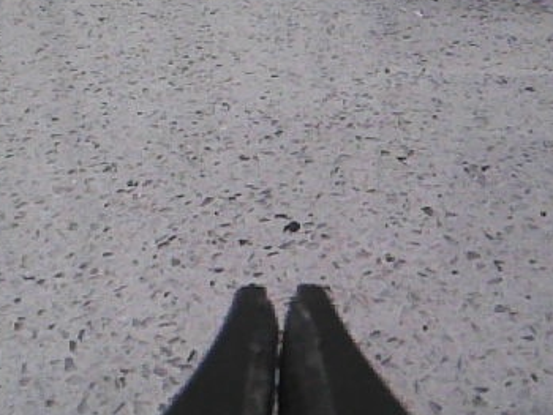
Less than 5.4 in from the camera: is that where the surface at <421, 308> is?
no

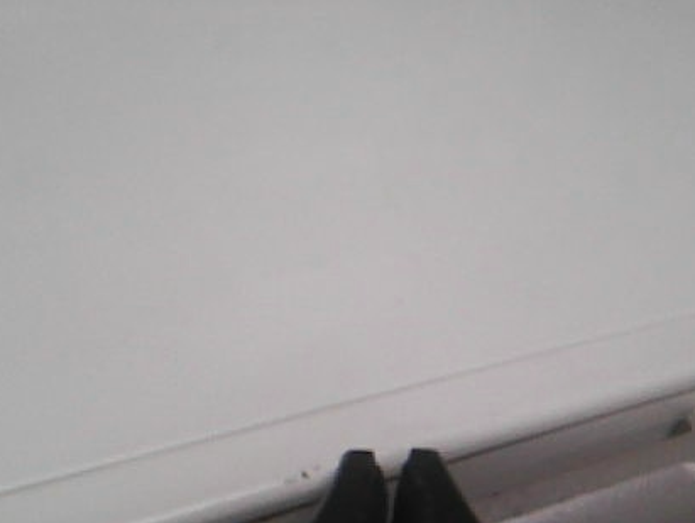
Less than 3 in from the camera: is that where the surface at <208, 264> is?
no

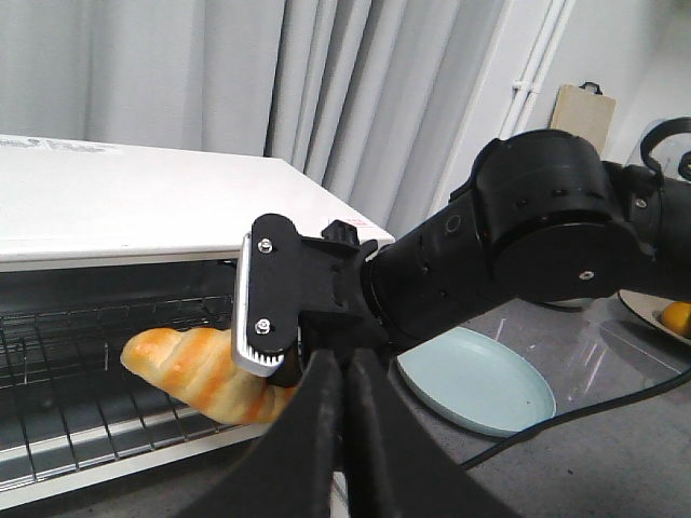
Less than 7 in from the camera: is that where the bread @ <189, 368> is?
no

